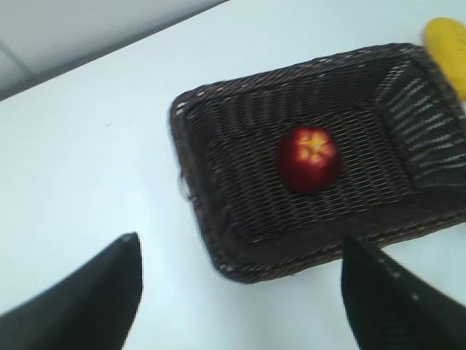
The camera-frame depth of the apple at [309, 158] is 15.7 inches.
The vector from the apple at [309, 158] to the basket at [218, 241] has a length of 5.7 inches.
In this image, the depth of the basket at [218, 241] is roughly 12.7 inches.
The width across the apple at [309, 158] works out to 2.6 inches.
